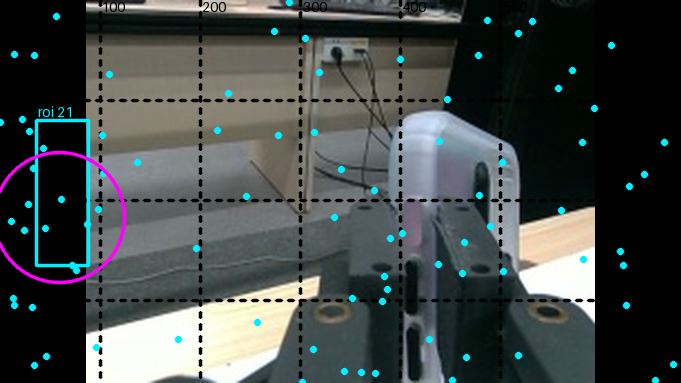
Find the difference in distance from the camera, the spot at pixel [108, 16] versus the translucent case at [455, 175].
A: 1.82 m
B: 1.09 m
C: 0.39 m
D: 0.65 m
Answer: B
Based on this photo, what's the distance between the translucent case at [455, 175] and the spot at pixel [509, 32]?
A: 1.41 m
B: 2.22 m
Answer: A
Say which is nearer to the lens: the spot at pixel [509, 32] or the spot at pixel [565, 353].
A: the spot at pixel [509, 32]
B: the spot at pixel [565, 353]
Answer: B
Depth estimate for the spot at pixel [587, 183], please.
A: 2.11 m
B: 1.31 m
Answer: B
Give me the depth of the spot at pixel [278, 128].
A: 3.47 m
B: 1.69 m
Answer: B
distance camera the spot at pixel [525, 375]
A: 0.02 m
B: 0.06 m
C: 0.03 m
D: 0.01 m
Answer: B
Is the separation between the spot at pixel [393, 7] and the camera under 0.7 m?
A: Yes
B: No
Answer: B
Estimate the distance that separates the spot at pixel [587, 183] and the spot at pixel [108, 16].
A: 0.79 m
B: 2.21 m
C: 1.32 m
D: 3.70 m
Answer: C
